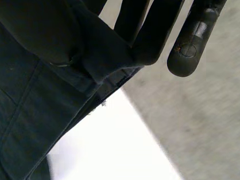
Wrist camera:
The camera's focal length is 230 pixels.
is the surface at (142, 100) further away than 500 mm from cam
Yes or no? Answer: yes
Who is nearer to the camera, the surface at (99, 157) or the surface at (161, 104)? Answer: the surface at (99, 157)
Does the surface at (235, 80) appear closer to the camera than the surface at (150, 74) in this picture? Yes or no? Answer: yes
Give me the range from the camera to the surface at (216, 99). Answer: 653 mm
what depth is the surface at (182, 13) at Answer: 646 mm
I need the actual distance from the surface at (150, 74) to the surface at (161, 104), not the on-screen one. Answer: 103 mm
